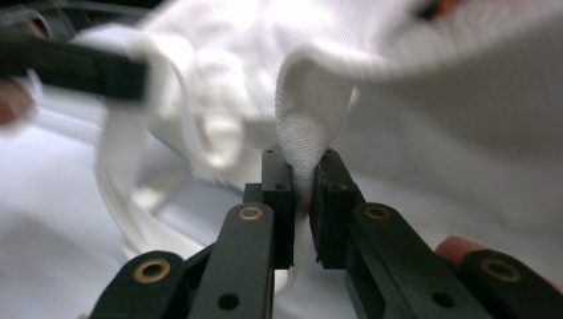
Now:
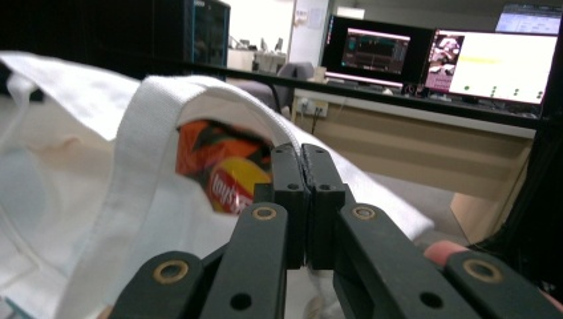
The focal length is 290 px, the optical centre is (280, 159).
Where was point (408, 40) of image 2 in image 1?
out of view
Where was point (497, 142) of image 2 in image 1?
out of view
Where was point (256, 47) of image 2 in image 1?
out of view
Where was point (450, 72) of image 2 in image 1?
out of view
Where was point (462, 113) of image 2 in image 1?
out of view
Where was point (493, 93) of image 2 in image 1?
out of view
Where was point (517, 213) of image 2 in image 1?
out of view
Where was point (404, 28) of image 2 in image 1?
out of view
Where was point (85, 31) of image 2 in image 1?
out of view
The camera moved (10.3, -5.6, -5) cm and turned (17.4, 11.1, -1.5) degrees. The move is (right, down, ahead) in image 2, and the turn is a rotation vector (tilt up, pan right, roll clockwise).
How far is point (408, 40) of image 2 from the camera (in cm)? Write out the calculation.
Same point in image 1: out of view, so can't triangulate
Estimated depth ≈ 170.4 cm
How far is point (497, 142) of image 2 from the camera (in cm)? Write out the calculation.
Same point in image 1: out of view, so can't triangulate
Estimated depth ≈ 142.1 cm
